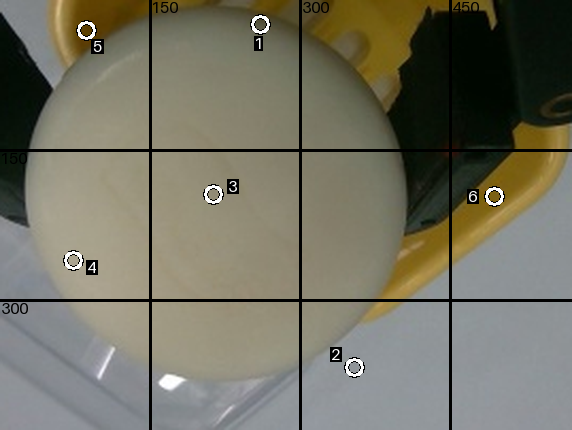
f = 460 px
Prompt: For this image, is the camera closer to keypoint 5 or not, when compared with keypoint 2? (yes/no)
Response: yes

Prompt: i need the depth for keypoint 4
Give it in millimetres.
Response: about 71 millimeters

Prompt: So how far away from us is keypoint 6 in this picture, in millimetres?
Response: about 135 millimeters

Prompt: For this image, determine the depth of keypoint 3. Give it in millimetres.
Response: about 68 millimeters

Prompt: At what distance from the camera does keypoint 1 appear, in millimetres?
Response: about 64 millimeters

